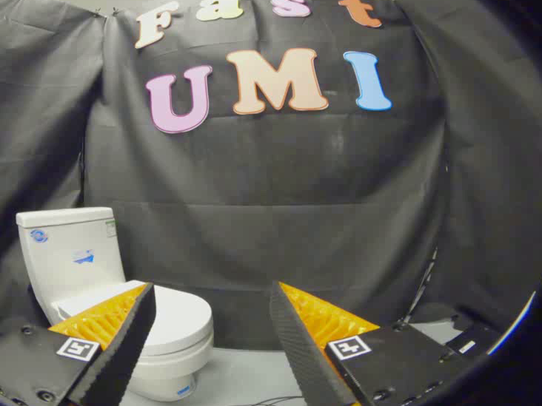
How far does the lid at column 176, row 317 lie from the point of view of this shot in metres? 0.50
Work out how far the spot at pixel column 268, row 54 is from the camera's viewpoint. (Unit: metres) 0.79
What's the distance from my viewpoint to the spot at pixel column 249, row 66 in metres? 0.79
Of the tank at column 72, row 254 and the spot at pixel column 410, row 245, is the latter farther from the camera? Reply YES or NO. YES.
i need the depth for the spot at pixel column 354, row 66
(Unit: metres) 0.80
